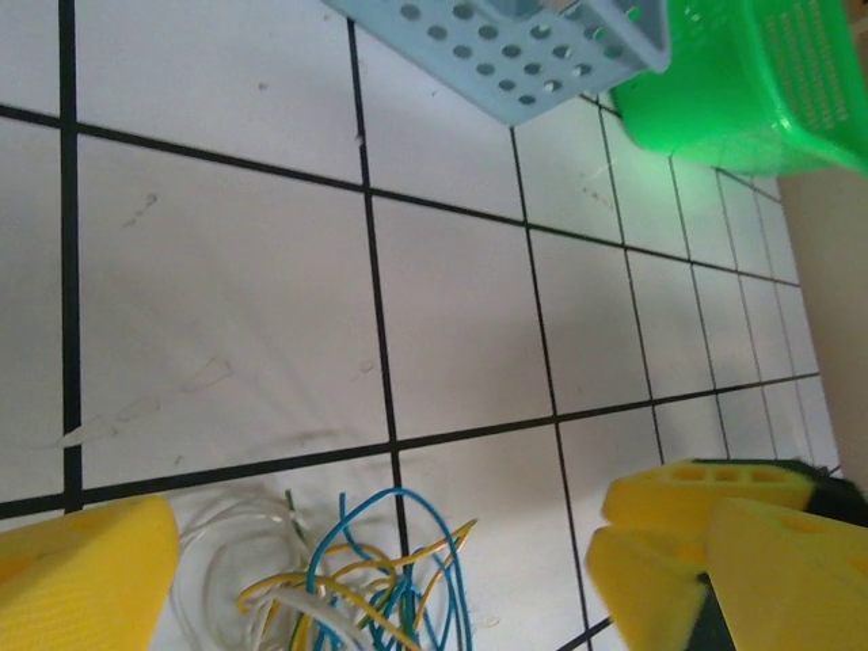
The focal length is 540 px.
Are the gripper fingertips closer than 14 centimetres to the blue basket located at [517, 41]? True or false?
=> false
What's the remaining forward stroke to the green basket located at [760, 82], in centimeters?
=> About 24.3 centimetres, forward only.
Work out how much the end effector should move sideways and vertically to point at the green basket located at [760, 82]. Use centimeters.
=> Shift it 17.2 centimetres right and 6.4 centimetres up.
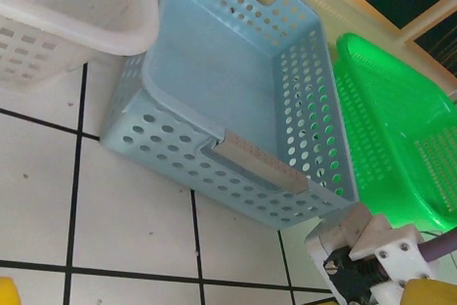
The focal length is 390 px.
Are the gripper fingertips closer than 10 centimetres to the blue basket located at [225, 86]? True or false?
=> false
